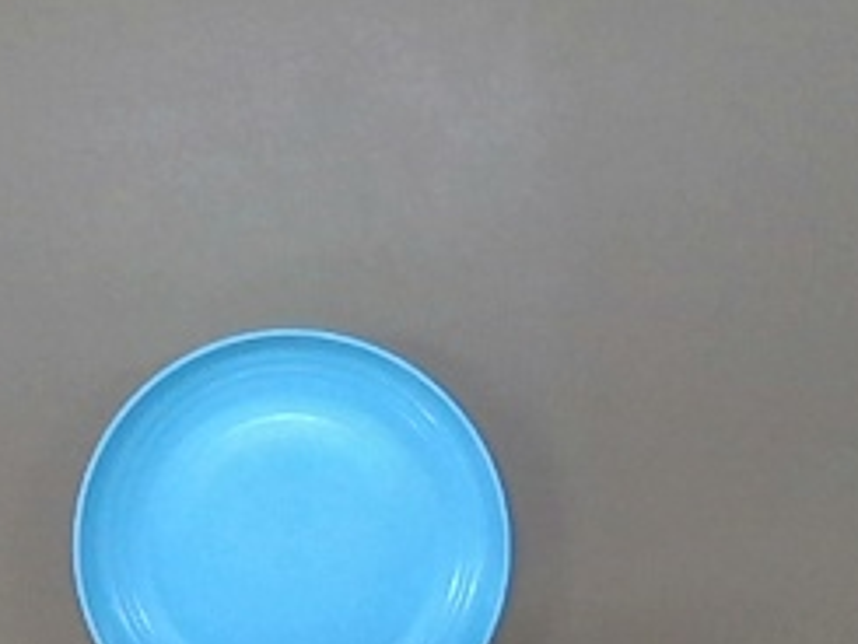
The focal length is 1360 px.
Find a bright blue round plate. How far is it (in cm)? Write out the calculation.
Position in the image: (288, 519)
Opposite edges: (75, 547), (509, 547)
Span in the image = 509 - 75 = 434 px
Actual span ~ 19.6 cm
Depth = focal length * actual span / span in the image = 1360 * 19.6 / 434 = 61.4 cm
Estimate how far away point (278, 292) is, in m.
0.637
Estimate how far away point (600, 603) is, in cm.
63.0
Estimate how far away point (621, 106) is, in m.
0.630
